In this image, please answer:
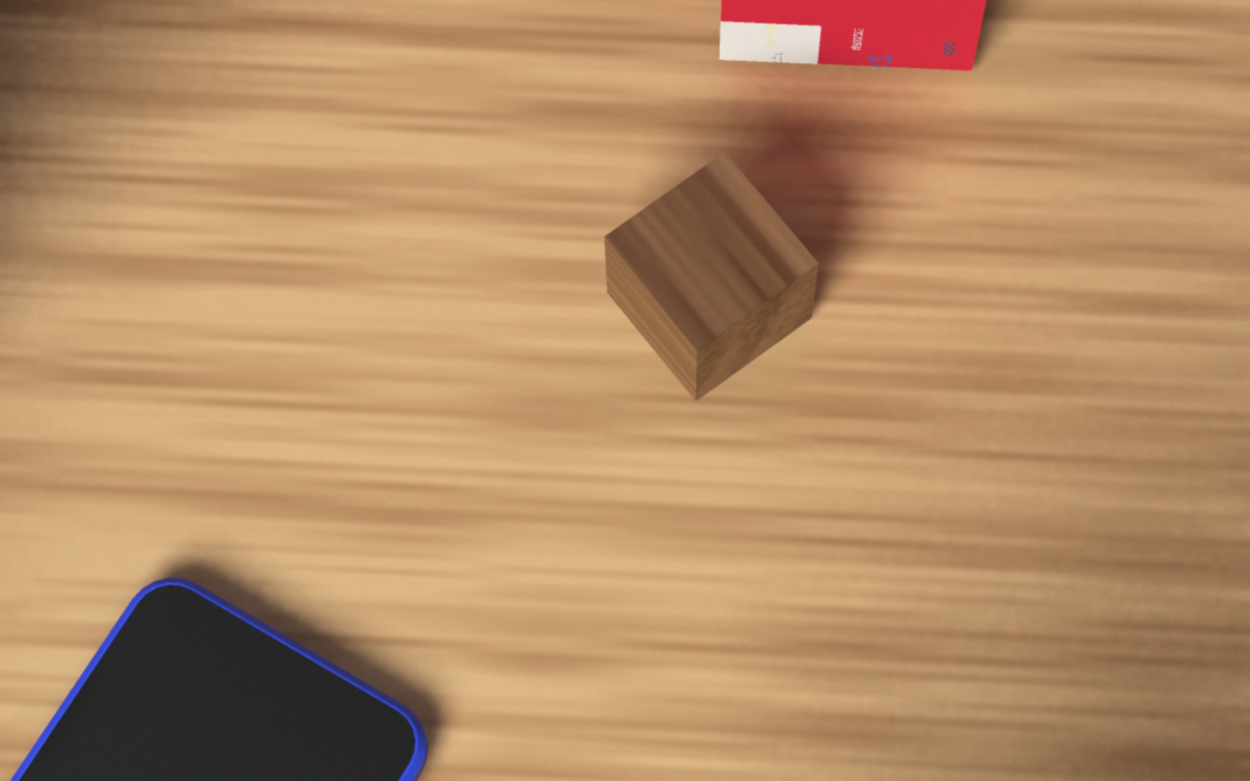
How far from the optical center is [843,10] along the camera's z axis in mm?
681

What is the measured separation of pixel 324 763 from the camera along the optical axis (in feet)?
2.124

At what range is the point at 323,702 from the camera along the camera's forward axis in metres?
0.652

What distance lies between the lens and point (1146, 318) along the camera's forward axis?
68.6 cm

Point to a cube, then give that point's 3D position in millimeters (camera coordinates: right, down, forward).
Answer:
(710, 275), at (17, -23, 657)

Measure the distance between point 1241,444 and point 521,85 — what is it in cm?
17.3

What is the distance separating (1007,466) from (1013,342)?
28 mm

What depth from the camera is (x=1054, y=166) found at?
0.698 metres

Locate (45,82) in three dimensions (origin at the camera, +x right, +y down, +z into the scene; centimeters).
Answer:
(-12.7, -6.8, 70.8)

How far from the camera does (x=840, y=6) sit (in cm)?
68.0

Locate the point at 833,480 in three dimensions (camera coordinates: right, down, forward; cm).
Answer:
(4.4, 1.9, 67.5)

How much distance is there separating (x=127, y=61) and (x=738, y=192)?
144 mm

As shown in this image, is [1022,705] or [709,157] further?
[709,157]

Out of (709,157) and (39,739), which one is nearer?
(39,739)

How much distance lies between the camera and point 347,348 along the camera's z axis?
27.02 inches

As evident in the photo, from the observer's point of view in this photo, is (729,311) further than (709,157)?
No

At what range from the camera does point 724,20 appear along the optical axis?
2.262ft

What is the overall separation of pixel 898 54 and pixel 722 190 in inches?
2.45
